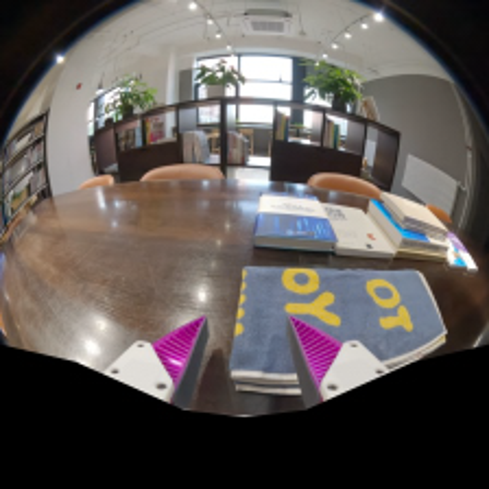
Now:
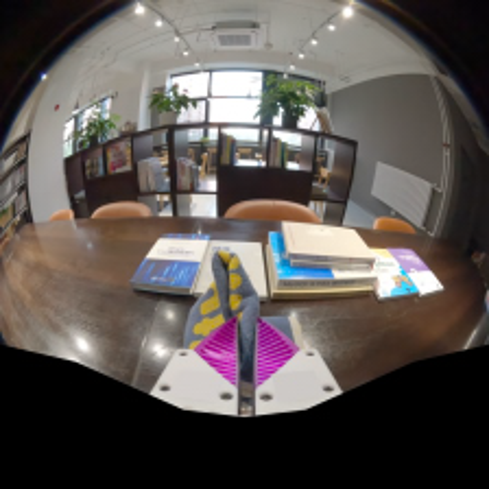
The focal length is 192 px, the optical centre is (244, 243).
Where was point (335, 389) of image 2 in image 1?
on the gripper
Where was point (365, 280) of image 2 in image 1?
[443, 248]
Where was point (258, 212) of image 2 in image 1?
[337, 185]
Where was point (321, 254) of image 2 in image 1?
[422, 220]
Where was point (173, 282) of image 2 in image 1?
[316, 236]
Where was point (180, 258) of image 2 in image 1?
[304, 214]
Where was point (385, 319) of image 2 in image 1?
[455, 282]
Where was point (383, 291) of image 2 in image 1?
[449, 260]
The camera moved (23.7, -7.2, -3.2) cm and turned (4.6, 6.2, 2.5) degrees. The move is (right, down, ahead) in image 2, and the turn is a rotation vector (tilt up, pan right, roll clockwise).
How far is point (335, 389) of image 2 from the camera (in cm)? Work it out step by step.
Same point in image 1: it moves with the camera, so can't triangulate
Estimated depth: about 5.8 cm
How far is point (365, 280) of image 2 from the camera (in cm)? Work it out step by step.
Same point in image 1: (443, 248)
Lens distortion: too large to triangulate
Estimated depth: about 37.9 cm
